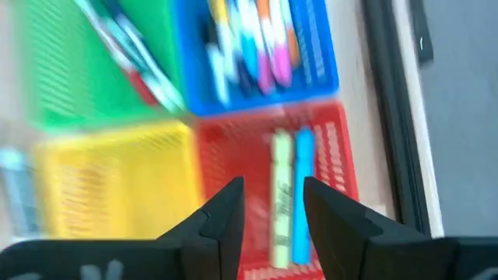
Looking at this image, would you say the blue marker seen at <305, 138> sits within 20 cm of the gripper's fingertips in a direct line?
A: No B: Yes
B
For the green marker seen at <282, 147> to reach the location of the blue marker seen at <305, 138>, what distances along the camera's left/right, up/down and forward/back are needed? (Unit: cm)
1.9 cm right / 0.7 cm up / 0.2 cm back.
